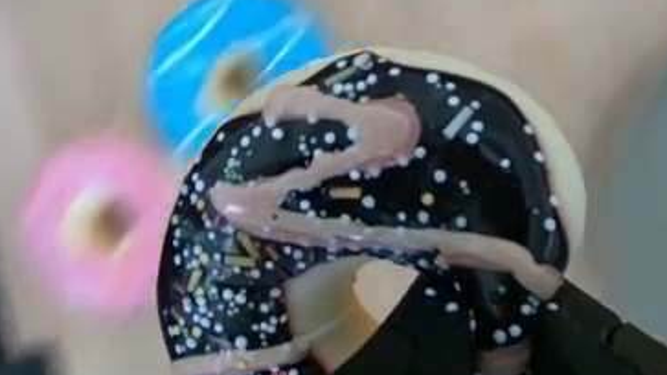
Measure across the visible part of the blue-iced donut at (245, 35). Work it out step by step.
Real span ~ 7.8 cm
Edge pixels: (150, 112), (294, 0)
Span in the image = sqrt((294 - 150)**2 + (112 - 0)**2) = 182 px
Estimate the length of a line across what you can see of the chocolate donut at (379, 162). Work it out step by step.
Real span ~ 5.9 cm
Edge pixels: (186, 178), (547, 298)
Span in the image = sqrt((547 - 186)**2 + (298 - 178)**2) = 380 px
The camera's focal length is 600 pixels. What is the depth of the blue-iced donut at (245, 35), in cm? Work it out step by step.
Depth = focal length * real span / span in the image = 600 * 7.8 / 182 = 25.7 cm
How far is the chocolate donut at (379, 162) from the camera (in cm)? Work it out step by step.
Depth = focal length * real span / span in the image = 600 * 5.9 / 380 = 9.3 cm
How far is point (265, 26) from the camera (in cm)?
24.6
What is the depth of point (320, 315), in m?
0.100
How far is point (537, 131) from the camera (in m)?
0.088
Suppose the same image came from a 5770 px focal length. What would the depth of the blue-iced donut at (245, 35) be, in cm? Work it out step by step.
Depth = focal length * real span / span in the image = 5770 * 7.8 / 182 = 247.3 cm
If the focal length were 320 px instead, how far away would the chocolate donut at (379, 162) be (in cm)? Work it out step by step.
Depth = focal length * real span / span in the image = 320 * 5.9 / 380 = 5.0 cm
